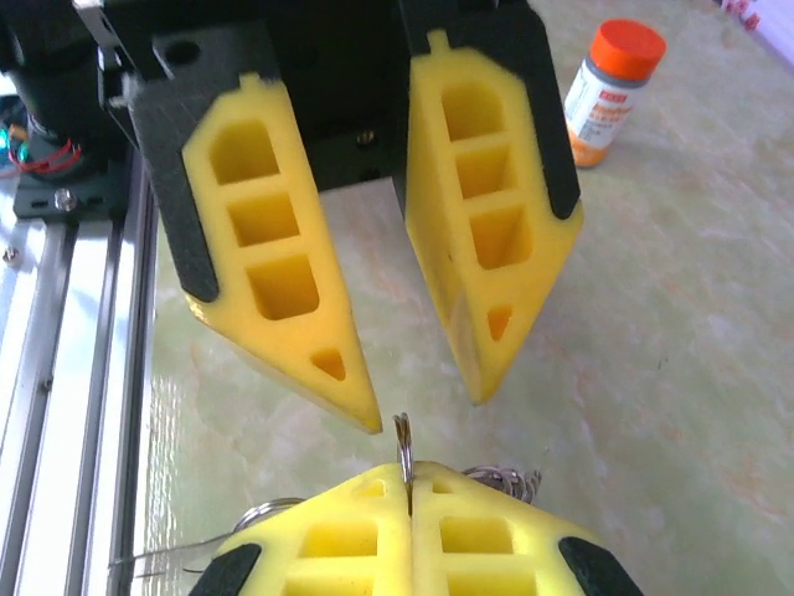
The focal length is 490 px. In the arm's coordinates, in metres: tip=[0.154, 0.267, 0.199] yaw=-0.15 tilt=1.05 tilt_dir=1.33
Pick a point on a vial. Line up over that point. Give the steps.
Vial: pixel (627, 50)
Spot straight below the gripper: (357, 578)
Gap right in the image ≈ 0.176 m
Gap up in the image ≈ 0.320 m
Image right, in the arm's axes = (cos(yaw), sin(yaw)) = (cos(-0.15), sin(-0.15)) = (0.989, -0.149)
Image up, in the arm's axes = (-sin(yaw), cos(yaw)) = (0.149, 0.989)
Move = gap right * image right + gap up * image up = 0.176 * (0.989, -0.149) + 0.320 * (0.149, 0.989) = (0.222, 0.290) m
Target = tip + move = (0.154, 0.267) + (0.222, 0.290) = (0.376, 0.557) m
Length of the move = sqrt(0.222^2 + 0.290^2) = 0.365 m
Lined up before moving (within 0.02 m)? 0.365 >= 0.02, so no
